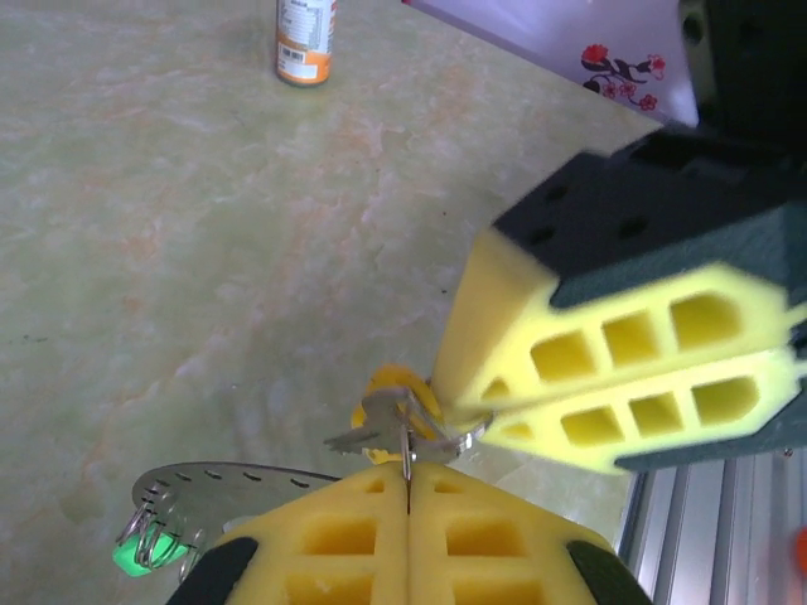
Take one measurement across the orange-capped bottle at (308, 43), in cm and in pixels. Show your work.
Physical size ≈ 5.1 cm
Opposite edges: (276, 43), (332, 43)
Size in pixels = 332 − 276 = 56 px
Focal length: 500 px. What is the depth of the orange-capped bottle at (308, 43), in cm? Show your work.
Distance = focal length × physical size ÷ size in pixels = 500 × 5.1 ÷ 56 = 45.5 cm
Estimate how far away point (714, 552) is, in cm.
28.2
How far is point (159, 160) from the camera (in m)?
0.382
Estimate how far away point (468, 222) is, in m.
0.413
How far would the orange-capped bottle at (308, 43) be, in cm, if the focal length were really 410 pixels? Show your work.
Distance = focal length × physical size ÷ size in pixels = 410 × 5.1 ÷ 56 = 37.3 cm
